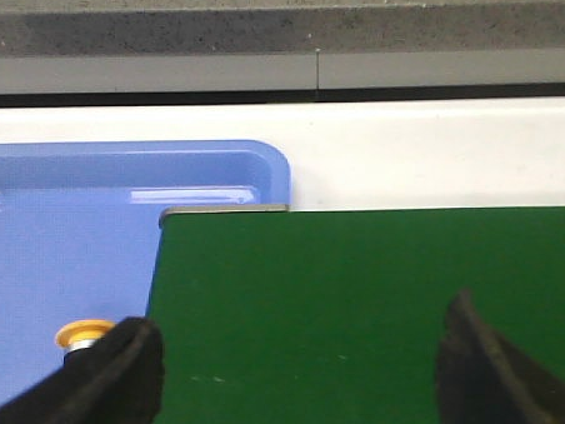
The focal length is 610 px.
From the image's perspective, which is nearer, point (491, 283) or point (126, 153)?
point (491, 283)

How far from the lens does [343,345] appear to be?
31.8cm

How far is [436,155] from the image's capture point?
501 millimetres

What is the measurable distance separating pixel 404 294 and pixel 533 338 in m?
0.069

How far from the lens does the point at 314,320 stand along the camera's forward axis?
0.329 m

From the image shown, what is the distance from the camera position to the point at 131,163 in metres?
0.474

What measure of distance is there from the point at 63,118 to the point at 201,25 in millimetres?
158

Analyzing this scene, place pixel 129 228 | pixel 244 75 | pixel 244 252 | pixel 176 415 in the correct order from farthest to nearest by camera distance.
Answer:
pixel 244 75, pixel 129 228, pixel 244 252, pixel 176 415

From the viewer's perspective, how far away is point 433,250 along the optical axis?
1.161 ft

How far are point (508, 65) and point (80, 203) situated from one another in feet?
1.200

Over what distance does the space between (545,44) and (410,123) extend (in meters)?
0.123

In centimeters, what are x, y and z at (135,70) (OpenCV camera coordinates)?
(-12.4, -11.9, 52.6)

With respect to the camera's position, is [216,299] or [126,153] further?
[126,153]

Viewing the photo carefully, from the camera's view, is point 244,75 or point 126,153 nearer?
point 126,153

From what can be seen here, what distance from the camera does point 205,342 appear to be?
32.5 centimetres

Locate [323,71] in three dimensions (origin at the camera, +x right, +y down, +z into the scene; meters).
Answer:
(0.035, -0.120, 0.527)

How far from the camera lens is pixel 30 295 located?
16.89 inches

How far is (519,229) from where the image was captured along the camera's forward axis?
1.180ft

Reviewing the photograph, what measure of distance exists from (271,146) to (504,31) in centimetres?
20.7

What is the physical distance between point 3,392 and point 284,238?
19.7 centimetres

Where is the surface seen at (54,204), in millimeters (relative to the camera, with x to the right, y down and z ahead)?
(-175, -6, 481)

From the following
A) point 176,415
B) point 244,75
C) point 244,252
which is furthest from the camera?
point 244,75

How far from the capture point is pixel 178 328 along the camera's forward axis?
13.03 inches
